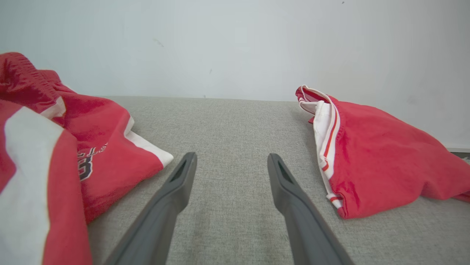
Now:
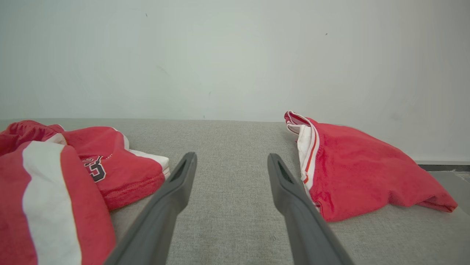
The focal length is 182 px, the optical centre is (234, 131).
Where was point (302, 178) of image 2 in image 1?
[321, 164]
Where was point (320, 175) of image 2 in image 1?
[342, 160]
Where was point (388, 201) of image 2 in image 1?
[420, 194]
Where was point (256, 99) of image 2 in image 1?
[260, 78]
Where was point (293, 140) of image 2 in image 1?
[305, 120]
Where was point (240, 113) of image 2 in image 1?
[243, 92]
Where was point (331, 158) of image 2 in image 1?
[353, 141]
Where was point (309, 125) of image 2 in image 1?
[328, 101]
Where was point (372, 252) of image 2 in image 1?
[405, 256]
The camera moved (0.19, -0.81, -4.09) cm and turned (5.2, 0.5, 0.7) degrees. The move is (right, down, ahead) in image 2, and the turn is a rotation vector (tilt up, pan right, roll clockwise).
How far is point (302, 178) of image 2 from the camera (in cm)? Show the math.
Same point in image 1: (321, 164)
Lens distortion: small
With the camera's turn undone = (321, 164) rotated by (-5.2, -0.5, -0.7) degrees = (321, 180)
Parallax in x = 321 - 302 = 19 px
Pixels from centre = 321 - 234 = 87 px
Depth = (focal length * move right - pixels from centre * move ahead) / parallax = (182 * 0.19 - 87 * (-4.09)) / 19 = (34.58 - (-355.83)) / 19 = 390.41 / 19 = 20.5 cm
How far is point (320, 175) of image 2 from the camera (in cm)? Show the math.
Same point in image 1: (342, 160)
Lens distortion: small
With the camera's turn undone = (342, 160) rotated by (-5.2, -0.5, -0.7) degrees = (342, 176)
Parallax in x = 342 - 320 = 22 px
Pixels from centre = 342 - 234 = 108 px
Depth = (focal length * move right - pixels from centre * move ahead) / parallax = (182 * 0.19 - 108 * (-4.09)) / 22 = (34.58 - (-441.72)) / 22 = 476.3 / 22 = 21.7 cm
